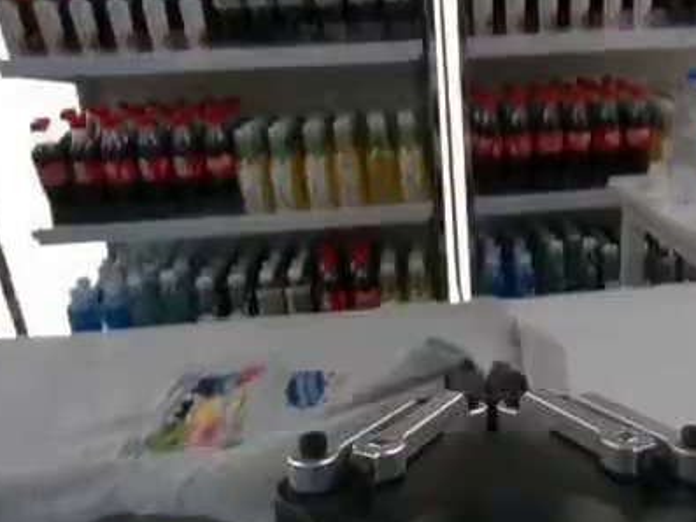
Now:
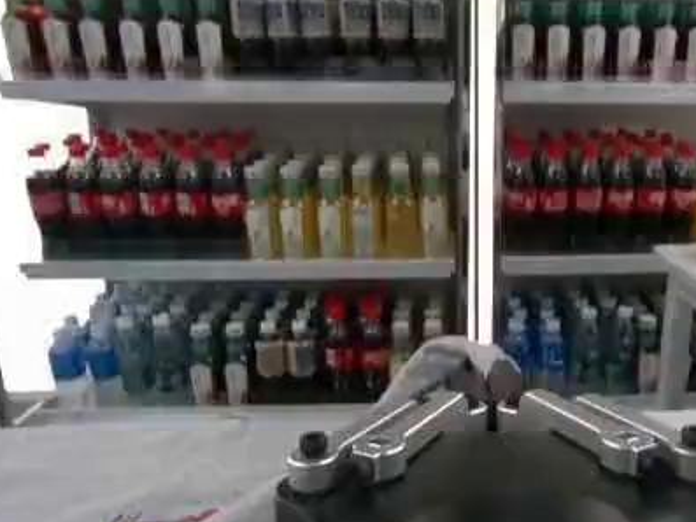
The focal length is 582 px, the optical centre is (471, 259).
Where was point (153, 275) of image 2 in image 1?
[155, 235]
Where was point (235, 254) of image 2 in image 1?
[231, 211]
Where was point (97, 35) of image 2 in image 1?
[85, 13]
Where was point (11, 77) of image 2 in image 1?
[7, 57]
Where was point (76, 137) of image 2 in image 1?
[71, 111]
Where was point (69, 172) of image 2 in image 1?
[71, 143]
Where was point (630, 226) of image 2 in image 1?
[588, 164]
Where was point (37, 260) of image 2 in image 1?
[48, 226]
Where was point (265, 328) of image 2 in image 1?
[264, 277]
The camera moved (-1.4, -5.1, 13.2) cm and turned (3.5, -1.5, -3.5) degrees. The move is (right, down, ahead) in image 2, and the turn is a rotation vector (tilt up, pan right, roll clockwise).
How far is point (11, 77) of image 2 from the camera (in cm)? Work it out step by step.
Same point in image 1: (7, 57)
Lens distortion: too large to triangulate
Depth ≈ 113.5 cm
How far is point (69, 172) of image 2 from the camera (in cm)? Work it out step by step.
Same point in image 1: (71, 143)
Lens distortion: small
With the camera's turn undone = (71, 143) rotated by (-3.5, 1.5, 3.5) degrees = (104, 158)
Shift in x = 104 − 69 = 35 px
Pixels from centre = 104 − 471 = -367 px
Depth = (focal length × move right − pixels from centre × move ahead) ÷ shift = (582 × (-1.4) − (-367) × 13.2) ÷ 35 = (-814.8 − (-4844.4)) ÷ 35 = 4029.6 ÷ 35 = 115.1 cm
